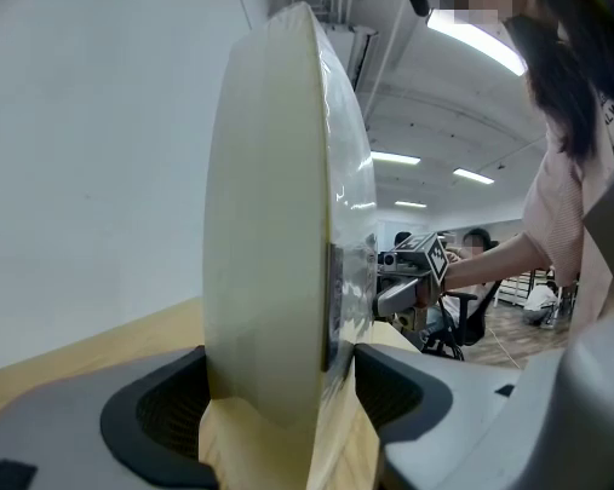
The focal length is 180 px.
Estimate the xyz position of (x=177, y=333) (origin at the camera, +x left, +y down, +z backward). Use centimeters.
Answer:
(28.6, 19.6, -31.9)

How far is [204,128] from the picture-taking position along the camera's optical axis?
50.9cm

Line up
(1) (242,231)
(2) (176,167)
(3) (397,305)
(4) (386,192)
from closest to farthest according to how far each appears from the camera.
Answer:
1. (1) (242,231)
2. (3) (397,305)
3. (2) (176,167)
4. (4) (386,192)

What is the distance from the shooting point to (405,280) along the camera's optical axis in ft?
0.782

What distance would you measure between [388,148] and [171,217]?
4706 millimetres

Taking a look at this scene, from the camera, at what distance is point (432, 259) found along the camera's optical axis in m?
0.240

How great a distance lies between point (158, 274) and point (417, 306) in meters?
0.564

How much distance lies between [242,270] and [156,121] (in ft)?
1.645

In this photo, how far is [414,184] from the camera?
528.6cm

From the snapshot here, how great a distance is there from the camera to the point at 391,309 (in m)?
0.205

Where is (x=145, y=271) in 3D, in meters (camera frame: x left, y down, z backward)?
(0.384, 0.059, -0.338)

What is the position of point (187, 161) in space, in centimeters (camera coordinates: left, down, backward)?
(35.0, -25.7, -45.5)

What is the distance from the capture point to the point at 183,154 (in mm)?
434

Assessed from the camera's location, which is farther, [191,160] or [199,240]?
[199,240]

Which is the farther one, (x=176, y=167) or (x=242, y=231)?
(x=176, y=167)

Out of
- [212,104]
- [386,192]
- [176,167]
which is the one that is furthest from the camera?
[386,192]

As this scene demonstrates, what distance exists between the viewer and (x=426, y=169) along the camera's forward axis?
4.597 m

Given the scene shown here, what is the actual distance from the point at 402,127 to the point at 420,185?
2692mm

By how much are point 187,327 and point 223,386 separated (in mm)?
383

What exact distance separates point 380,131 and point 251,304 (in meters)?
4.338

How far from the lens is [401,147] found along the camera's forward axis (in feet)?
12.469

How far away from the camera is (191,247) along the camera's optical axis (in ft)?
1.726

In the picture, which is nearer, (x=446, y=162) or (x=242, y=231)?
(x=242, y=231)
